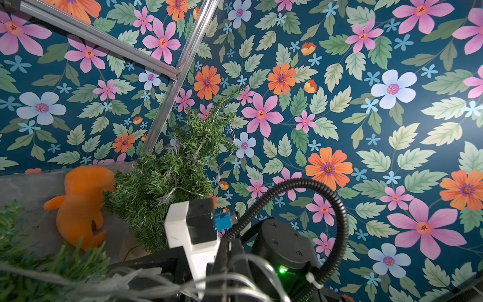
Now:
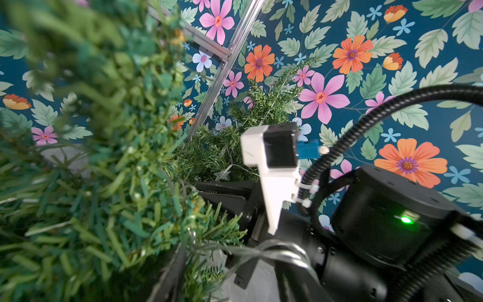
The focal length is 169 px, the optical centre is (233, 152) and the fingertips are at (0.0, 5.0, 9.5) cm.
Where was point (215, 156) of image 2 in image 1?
[157, 182]
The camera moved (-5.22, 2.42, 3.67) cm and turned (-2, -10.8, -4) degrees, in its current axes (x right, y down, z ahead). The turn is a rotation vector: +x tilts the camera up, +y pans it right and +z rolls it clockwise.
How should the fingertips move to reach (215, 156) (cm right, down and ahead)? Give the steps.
Same point in image 1: (157, 182)
Lens distortion: small
Corrected for the turn = (157, 182) rotated by (2, 10.8, 4) degrees = (191, 170)
Parallax in x = 191 - 215 = -24 px
Pixels from centre = 191 - 233 = -42 px
Depth = (focal length * move right - pixels from centre * move ahead) / parallax = (169 * (-5.22) - (-42) * 3.67) / (-24) = (-882.18 - (-154.14)) / (-24) = -728.04 / (-24) = 30.3 cm
Right of the camera = (x - centre x) * depth / focal length = (215 - 233) * 30.3 / 169 = -3.2 cm
Down from the camera = (y - centre y) * depth / focal length = (156 - 152) * 30.3 / 169 = 0.7 cm
Offset = (right, down, depth) - fingertips = (-3.2, 0.7, 30.3) - (0.0, 5.0, 9.5) = (-3.2, -4.3, 20.8) cm
Would closing now pinch that exact spot? no
